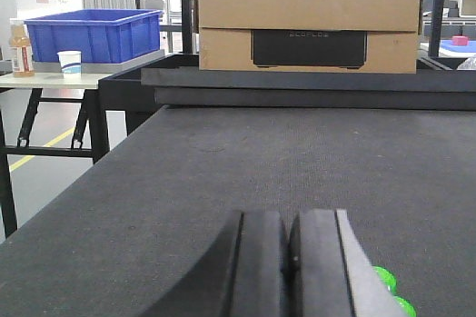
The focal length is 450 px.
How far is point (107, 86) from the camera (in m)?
1.313
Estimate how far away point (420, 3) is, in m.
0.967
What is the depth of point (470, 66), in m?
1.645
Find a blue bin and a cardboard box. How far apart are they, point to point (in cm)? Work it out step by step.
Blue bin: at (92, 32), depth ≈ 146.4 cm
Cardboard box: at (309, 14), depth ≈ 91.5 cm
Gap across the image ≈ 67.3 cm
Depth gap = 146.4 − 91.5 = 54.9 cm
Distance = √(gap across the image² + depth gap²) = √(67.3² + 54.9²) = 86.9 cm
